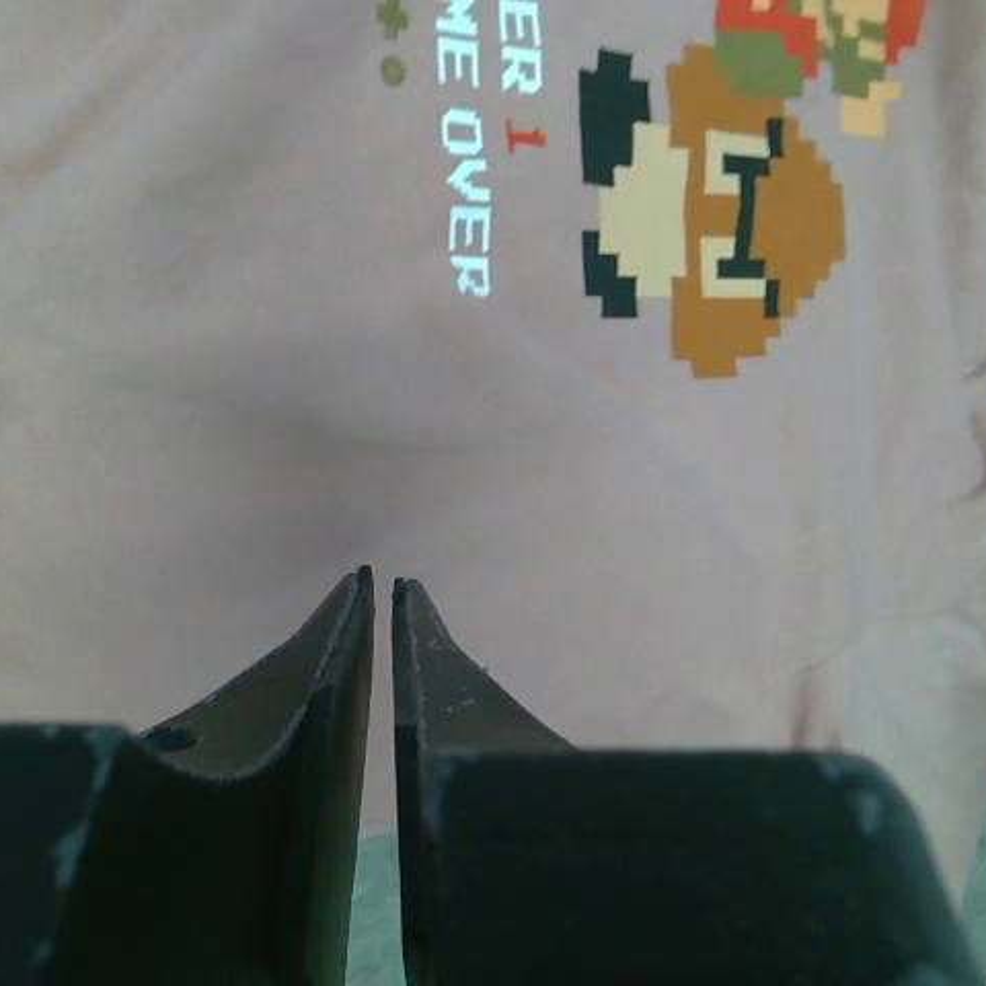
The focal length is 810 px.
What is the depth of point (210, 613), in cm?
21.8
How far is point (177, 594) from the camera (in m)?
0.21
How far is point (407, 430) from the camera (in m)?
0.24
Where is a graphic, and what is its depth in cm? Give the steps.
Location: (719, 204)
Endpoints: (709, 47), (717, 376)
Size in the image = √((717 - 709)² + (376 - 47)²) = 329 px
Actual size ≈ 10.9 cm
Distance from the camera = focal length × actual size / size in the image = 810 × 10.9 / 329 = 26.8 cm
